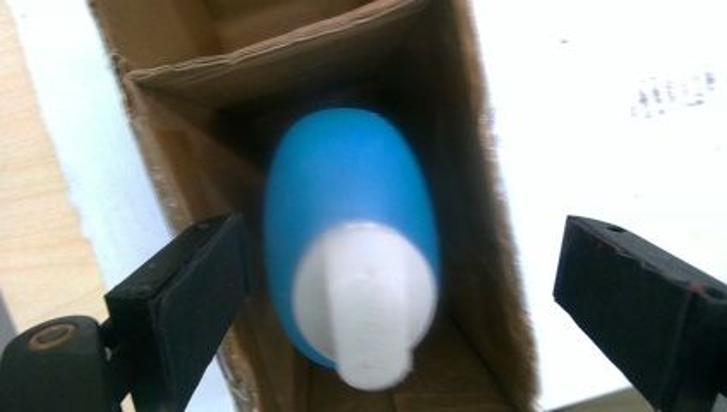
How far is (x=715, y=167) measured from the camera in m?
0.30

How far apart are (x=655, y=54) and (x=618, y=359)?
0.30 metres

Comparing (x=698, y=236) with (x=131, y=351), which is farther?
(x=698, y=236)

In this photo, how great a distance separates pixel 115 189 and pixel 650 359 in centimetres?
31.0

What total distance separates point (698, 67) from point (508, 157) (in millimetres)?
166

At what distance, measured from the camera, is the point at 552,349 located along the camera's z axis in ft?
0.99

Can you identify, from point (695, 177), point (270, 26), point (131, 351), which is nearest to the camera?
point (131, 351)

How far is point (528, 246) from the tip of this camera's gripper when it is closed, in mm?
214

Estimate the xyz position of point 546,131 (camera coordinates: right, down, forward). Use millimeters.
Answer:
(138, -58, 281)

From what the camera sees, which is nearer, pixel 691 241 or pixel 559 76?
pixel 559 76

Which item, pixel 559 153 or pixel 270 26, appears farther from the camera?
pixel 559 153

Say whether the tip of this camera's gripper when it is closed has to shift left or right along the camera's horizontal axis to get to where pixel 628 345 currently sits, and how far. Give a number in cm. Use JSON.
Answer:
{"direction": "right", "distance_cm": 4.6}

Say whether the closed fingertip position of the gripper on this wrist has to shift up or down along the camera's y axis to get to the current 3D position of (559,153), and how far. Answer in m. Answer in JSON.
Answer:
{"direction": "up", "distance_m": 0.049}

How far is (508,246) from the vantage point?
130 mm

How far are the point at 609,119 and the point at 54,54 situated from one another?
0.41 m

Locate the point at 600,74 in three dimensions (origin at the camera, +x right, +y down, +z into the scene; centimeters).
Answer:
(18.0, -10.1, 28.0)

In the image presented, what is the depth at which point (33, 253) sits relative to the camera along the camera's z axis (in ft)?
0.91

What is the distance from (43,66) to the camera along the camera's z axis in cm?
25.6

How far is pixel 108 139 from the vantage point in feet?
0.86

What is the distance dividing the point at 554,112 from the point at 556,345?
0.19 meters

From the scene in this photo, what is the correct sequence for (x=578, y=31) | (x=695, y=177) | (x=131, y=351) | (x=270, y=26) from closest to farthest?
(x=131, y=351), (x=270, y=26), (x=578, y=31), (x=695, y=177)

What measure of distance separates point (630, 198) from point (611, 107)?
2.90 inches

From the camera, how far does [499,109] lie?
0.28m

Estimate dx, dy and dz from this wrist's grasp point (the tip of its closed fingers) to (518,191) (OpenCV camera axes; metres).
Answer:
(0.109, -0.020, 0.171)

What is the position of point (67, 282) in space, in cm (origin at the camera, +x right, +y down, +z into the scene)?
(-22.5, 5.7, 28.1)

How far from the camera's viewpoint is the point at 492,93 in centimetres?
27.4

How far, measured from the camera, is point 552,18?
0.894 feet
